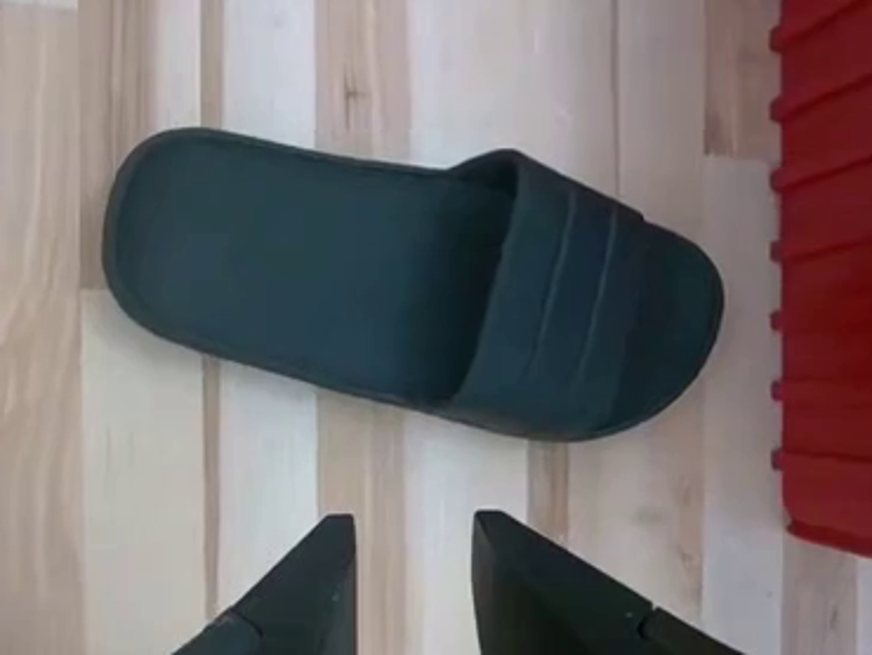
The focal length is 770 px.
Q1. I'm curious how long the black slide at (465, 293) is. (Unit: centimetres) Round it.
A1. 24

